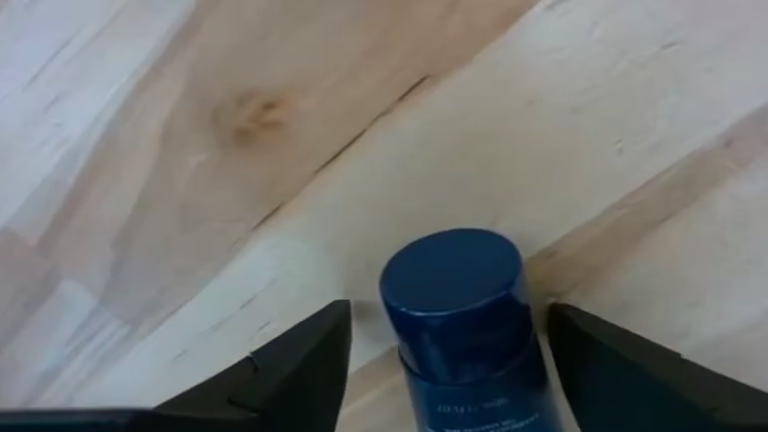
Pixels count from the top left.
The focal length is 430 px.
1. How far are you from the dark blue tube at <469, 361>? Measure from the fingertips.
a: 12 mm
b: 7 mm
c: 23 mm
c: 23 mm
